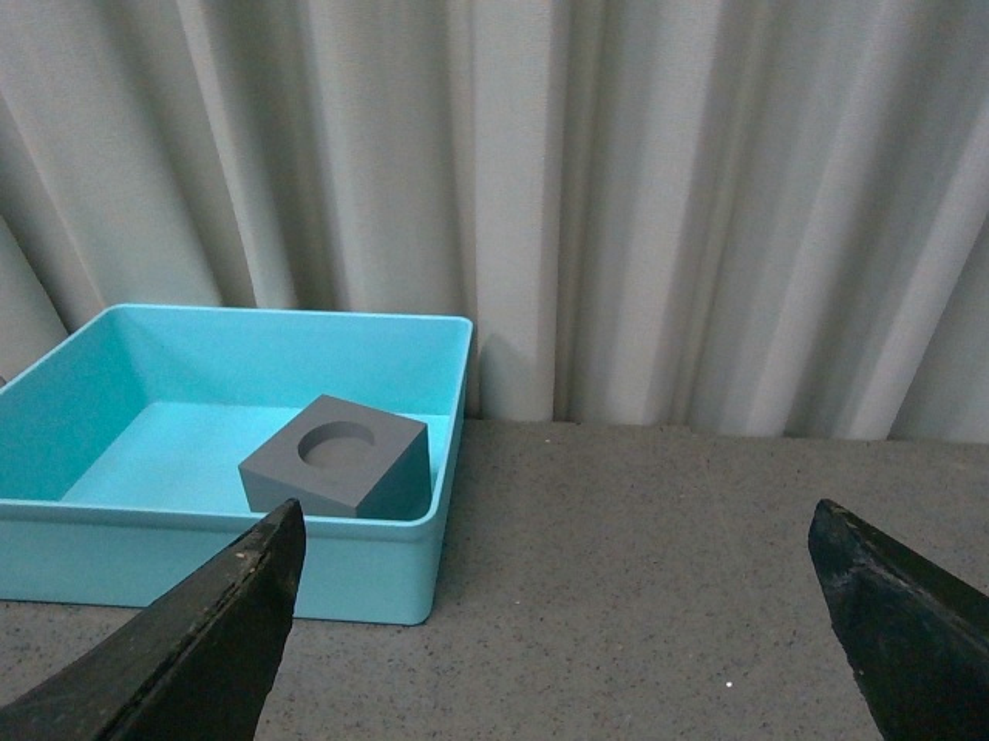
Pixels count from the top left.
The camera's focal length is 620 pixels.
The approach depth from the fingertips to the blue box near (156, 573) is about 7.1 inches.
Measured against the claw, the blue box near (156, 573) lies left.
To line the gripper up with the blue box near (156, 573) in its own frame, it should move 8.3 inches to the left and 8.5 inches down.
